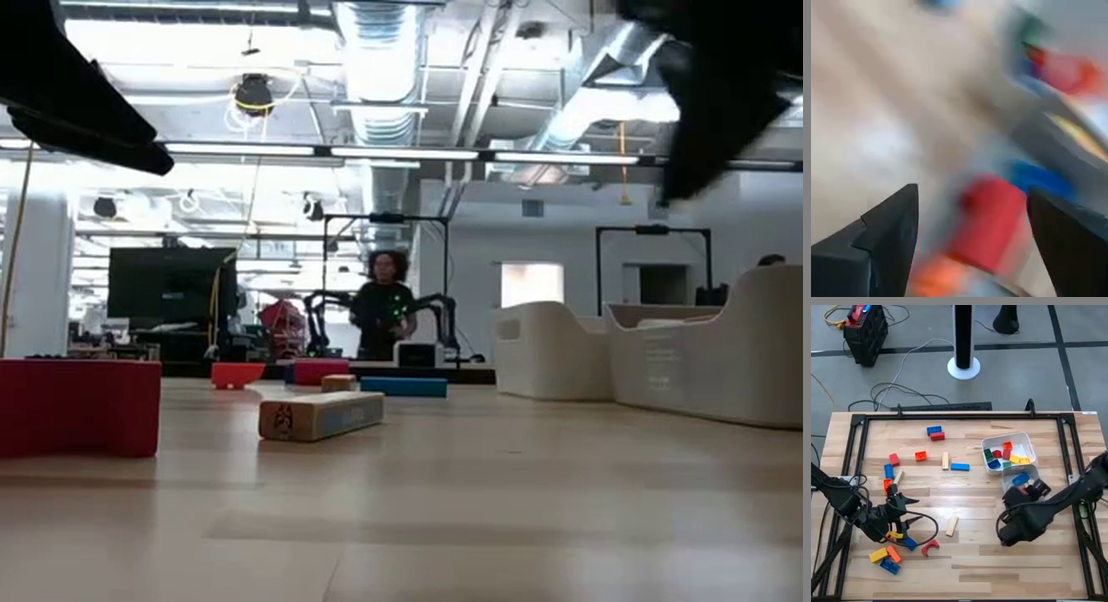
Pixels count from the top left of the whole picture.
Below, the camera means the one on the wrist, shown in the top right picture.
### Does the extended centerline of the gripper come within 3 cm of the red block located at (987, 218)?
No

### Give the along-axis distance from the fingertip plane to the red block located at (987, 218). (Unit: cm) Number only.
6.1

